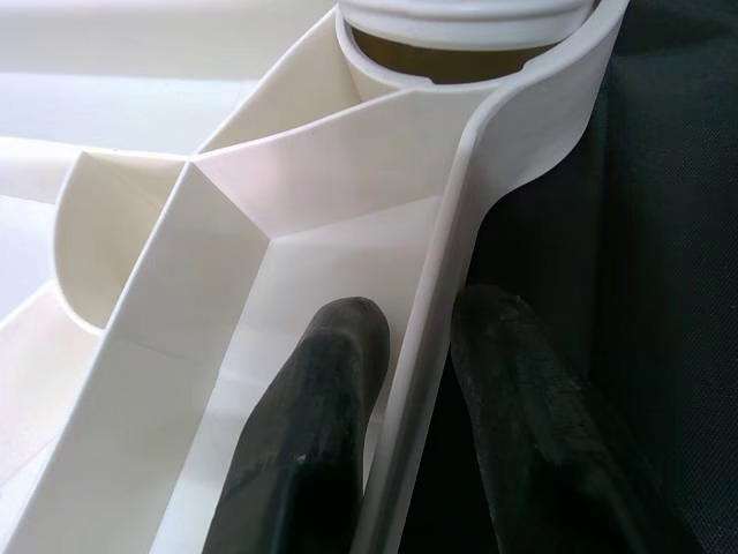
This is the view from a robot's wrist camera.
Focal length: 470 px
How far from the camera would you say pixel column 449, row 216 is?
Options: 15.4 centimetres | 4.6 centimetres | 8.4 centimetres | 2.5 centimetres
8.4 centimetres

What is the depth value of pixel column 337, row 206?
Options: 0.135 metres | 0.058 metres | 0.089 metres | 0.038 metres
0.135 metres

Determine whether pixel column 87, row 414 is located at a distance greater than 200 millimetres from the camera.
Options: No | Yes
No

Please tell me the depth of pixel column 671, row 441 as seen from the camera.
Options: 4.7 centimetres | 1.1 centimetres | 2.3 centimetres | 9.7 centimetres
9.7 centimetres

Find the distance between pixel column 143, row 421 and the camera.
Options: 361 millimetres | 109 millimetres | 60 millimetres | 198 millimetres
109 millimetres

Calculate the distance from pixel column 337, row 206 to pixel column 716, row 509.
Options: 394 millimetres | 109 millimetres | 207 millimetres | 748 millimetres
109 millimetres

